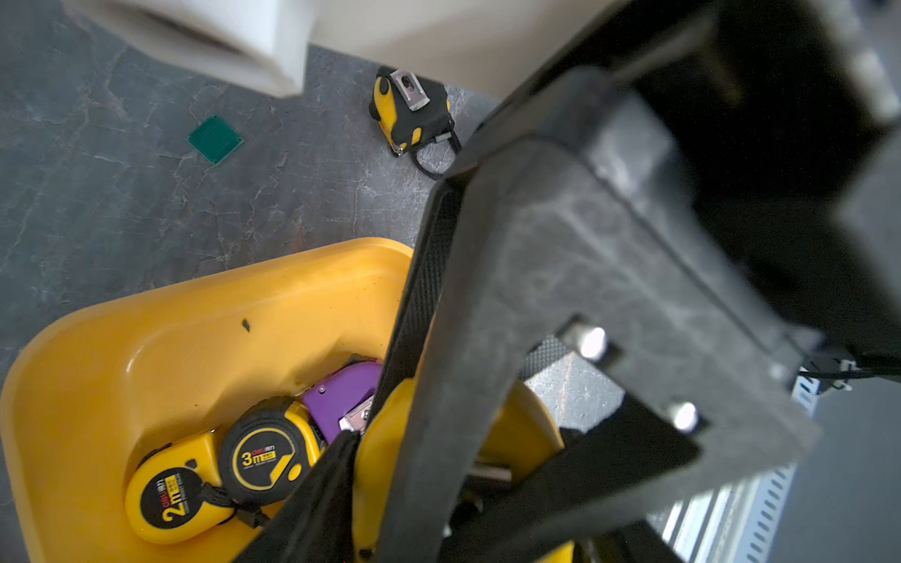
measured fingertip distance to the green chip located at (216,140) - 290 millimeters
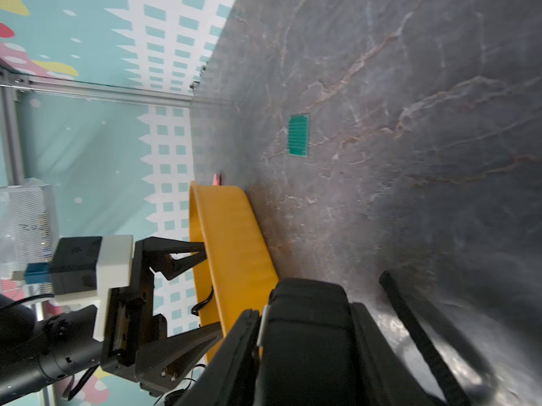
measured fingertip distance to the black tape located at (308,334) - 25 millimeters
